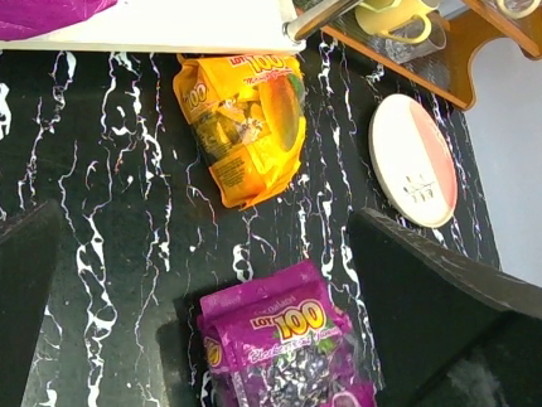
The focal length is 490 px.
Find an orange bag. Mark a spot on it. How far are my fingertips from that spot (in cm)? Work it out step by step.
Where the fingertips would meet: pixel (207, 212), depth ≈ 14.9 cm
Orange bag: pixel (241, 102), depth ≈ 47.9 cm
Ahead = object depth - fingertip depth = 47.9 - 14.9 = 33.0 cm
Right of the fingertips ≈ 2.9 cm
Down from the fingertips ≈ -6.4 cm
Total distance = sqrt(ahead^2 + right^2 + down^2) = sqrt(33.0^2 + 2.9^2 + (-6.4)^2) = 33.7 cm
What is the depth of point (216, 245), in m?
0.493
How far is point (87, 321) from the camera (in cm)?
39.6
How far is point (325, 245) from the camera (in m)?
0.587
